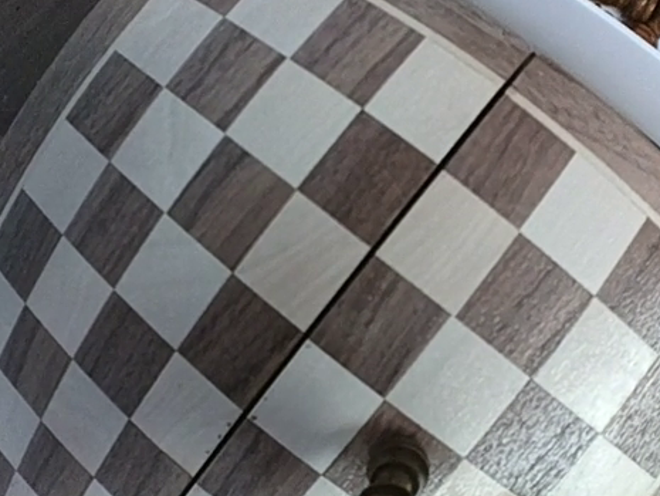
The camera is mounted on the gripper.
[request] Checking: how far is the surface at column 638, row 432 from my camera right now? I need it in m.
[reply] 0.118 m, roughly.
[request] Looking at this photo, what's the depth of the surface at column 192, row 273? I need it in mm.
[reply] That's 142 mm.
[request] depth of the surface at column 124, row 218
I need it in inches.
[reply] I'd say 5.8 in.
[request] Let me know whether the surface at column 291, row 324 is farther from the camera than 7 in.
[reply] no
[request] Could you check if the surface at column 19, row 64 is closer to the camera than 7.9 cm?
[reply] no
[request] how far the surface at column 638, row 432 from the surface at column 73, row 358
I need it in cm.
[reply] Around 18.8 cm.
